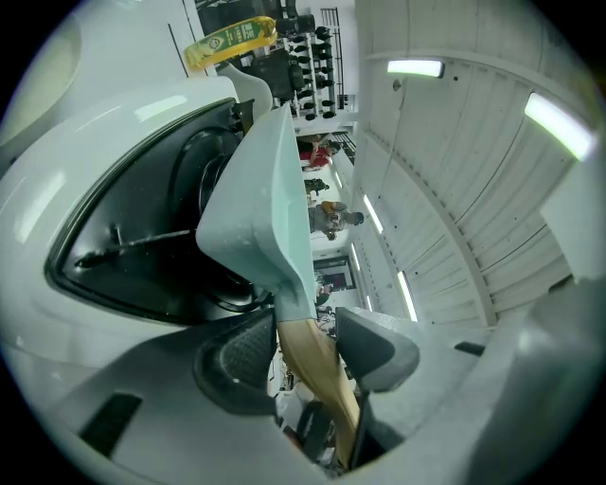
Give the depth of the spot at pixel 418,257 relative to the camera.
around 226.1 cm
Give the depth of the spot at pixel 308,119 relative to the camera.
around 241.5 cm
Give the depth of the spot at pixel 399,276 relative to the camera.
around 237.7 cm
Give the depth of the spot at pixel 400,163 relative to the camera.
around 216.0 cm
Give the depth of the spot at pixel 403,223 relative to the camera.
around 260.5 cm
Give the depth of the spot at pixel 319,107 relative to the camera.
around 223.7 cm
